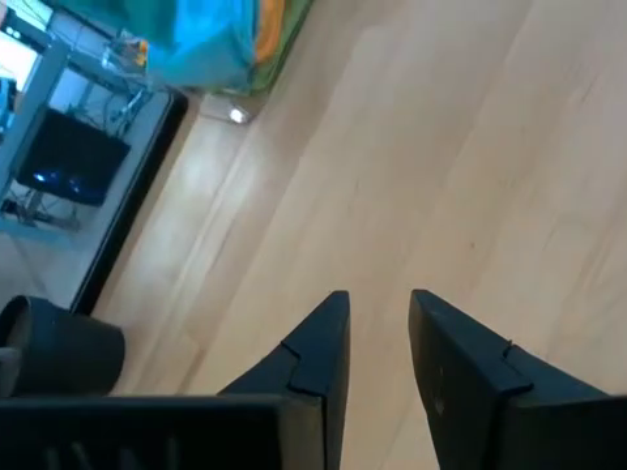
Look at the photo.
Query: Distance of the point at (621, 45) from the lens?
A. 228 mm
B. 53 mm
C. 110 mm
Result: A.
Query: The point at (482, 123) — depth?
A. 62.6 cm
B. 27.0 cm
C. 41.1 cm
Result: B.
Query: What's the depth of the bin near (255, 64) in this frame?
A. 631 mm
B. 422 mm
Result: B.
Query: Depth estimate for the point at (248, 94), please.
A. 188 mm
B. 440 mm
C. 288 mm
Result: B.
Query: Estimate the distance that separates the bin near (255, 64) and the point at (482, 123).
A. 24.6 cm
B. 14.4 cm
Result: A.
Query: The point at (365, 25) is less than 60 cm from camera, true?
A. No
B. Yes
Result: B.
